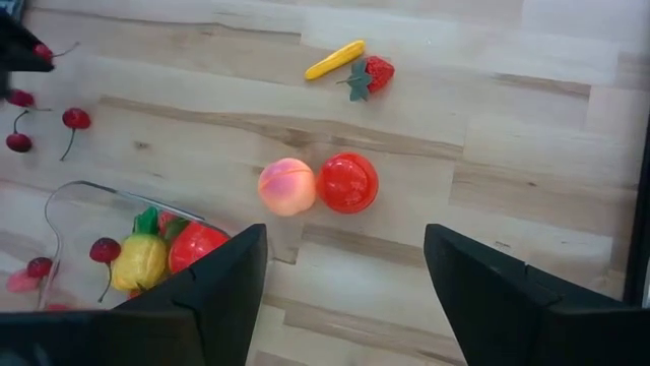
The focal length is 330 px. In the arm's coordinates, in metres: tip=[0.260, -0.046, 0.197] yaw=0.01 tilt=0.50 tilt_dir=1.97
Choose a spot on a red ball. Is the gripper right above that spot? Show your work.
Red ball: at (348, 179)
Spot straight below the gripper: (379, 222)
Offset right in the picture ~ -0.024 m
Offset up in the picture ~ 0.037 m
Picture right, in the arm's axes = (cos(yaw), sin(yaw)) = (cos(0.01), sin(0.01)) = (1.000, 0.010)
Picture up, in the arm's axes = (-sin(yaw), cos(yaw)) = (-0.010, 1.000)
Move = offset right * picture right + offset up * picture up = -0.024 * (1.000, 0.010) + 0.037 * (-0.010, 1.000) = (-0.024, 0.037) m
New position = tip + move = (0.260, -0.046) + (-0.024, 0.037) = (0.236, -0.009) m
Length of the move = sqrt((-0.024)**2 + 0.037**2) = 0.044 m
Lined up (within 0.02 m)? 0.044 >= 0.02, so no
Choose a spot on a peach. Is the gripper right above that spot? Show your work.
Peach: at (287, 181)
Spot straight below the gripper: (379, 222)
Offset right in the picture ~ -0.077 m
Offset up in the picture ~ 0.036 m
Picture right, in the arm's axes = (cos(yaw), sin(yaw)) = (cos(0.01), sin(0.01)) = (1.000, 0.010)
Picture up, in the arm's axes = (-sin(yaw), cos(yaw)) = (-0.010, 1.000)
Move = offset right * picture right + offset up * picture up = -0.077 * (1.000, 0.010) + 0.036 * (-0.010, 1.000) = (-0.077, 0.035) m
New position = tip + move = (0.260, -0.046) + (-0.077, 0.035) = (0.183, -0.011) m
Length of the move = sqrt((-0.077)**2 + 0.035**2) = 0.085 m
Lined up (within 0.02 m)? 0.085 >= 0.02, so no
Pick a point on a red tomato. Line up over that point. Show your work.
Red tomato: at (199, 239)
Spot straight below the gripper: (379, 222)
Offset right in the picture ~ -0.153 m
Offset up in the picture ~ -0.014 m
Picture right, in the arm's axes = (cos(yaw), sin(yaw)) = (cos(0.01), sin(0.01)) = (1.000, 0.010)
Picture up, in the arm's axes = (-sin(yaw), cos(yaw)) = (-0.010, 1.000)
Move = offset right * picture right + offset up * picture up = -0.153 * (1.000, 0.010) + (-0.014) * (-0.010, 1.000) = (-0.153, -0.016) m
New position = tip + move = (0.260, -0.046) + (-0.153, -0.016) = (0.107, -0.062) m
Length of the move = sqrt((-0.153)**2 + (-0.016)**2) = 0.154 m
Lined up before the move (within 0.02 m)? 0.154 >= 0.02, so no
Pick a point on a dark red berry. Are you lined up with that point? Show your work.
Dark red berry: at (39, 265)
Spot straight below the gripper: (379, 222)
Offset right in the picture ~ -0.357 m
Offset up in the picture ~ -0.048 m
Picture right, in the arm's axes = (cos(yaw), sin(yaw)) = (cos(0.01), sin(0.01)) = (1.000, 0.010)
Picture up, in the arm's axes = (-sin(yaw), cos(yaw)) = (-0.010, 1.000)
Move = offset right * picture right + offset up * picture up = -0.357 * (1.000, 0.010) + (-0.048) * (-0.010, 1.000) = (-0.357, -0.052) m
New position = tip + move = (0.260, -0.046) + (-0.357, -0.052) = (-0.097, -0.098) m
Length of the move = sqrt((-0.357)**2 + (-0.052)**2) = 0.361 m
Lined up (within 0.02 m)? 0.361 >= 0.02, so no
